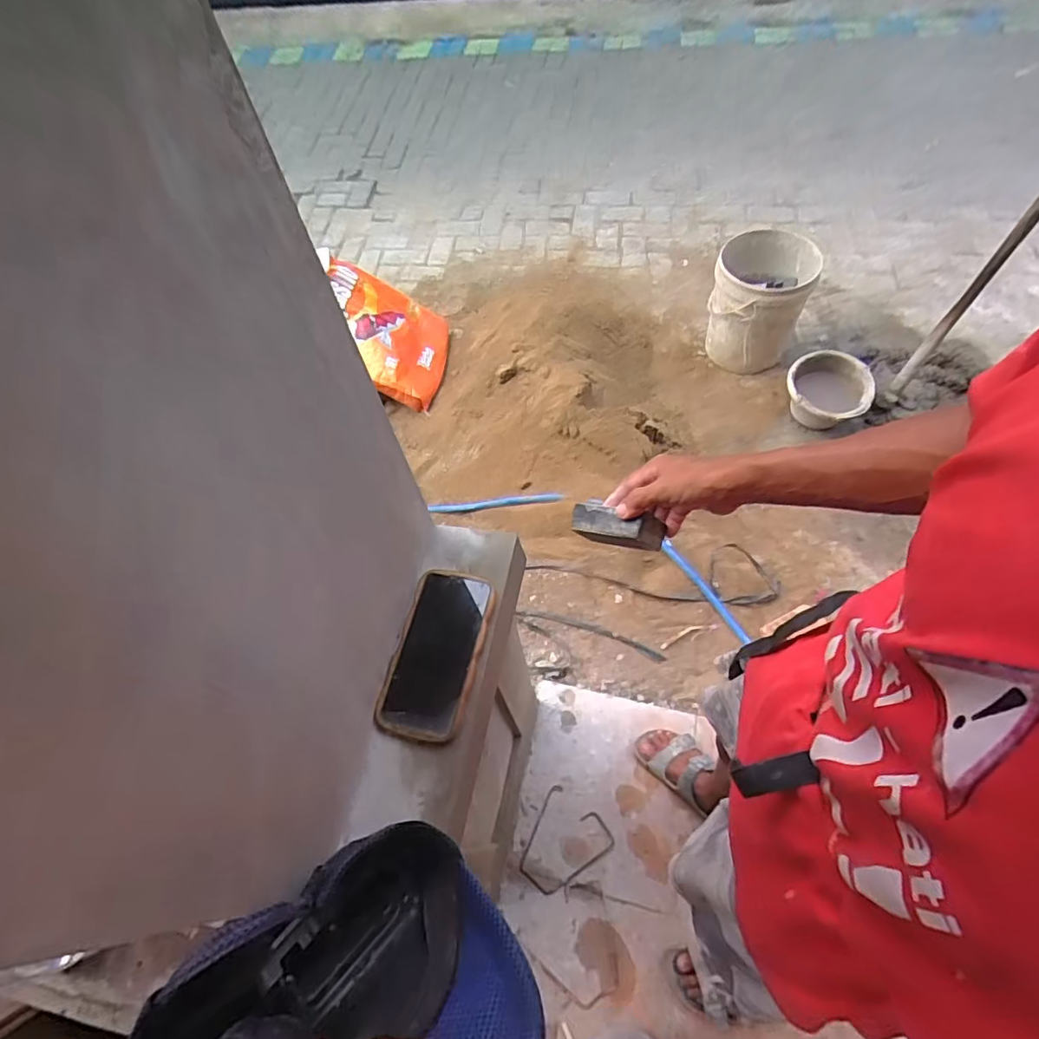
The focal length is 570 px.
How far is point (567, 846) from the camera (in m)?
1.183
